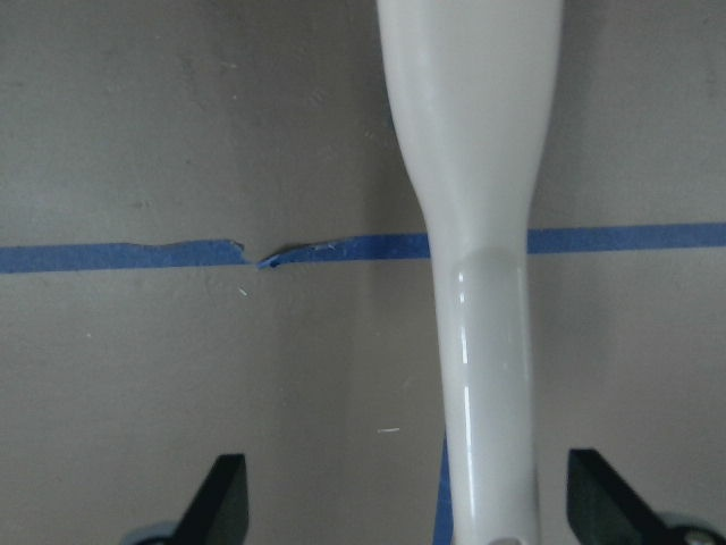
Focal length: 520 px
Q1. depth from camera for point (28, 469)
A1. Point (28, 469) sits about 0.228 m away.

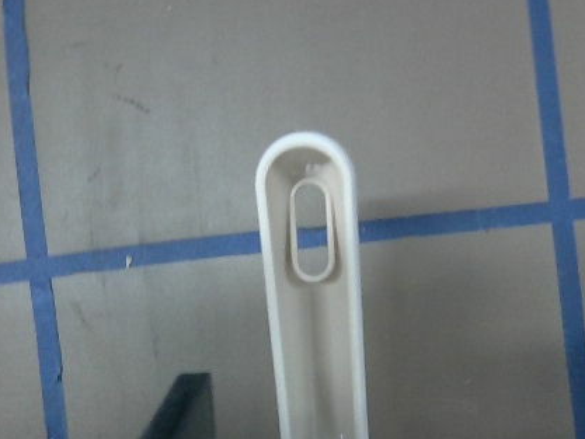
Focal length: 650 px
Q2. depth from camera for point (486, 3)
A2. Point (486, 3) sits about 0.290 m away.

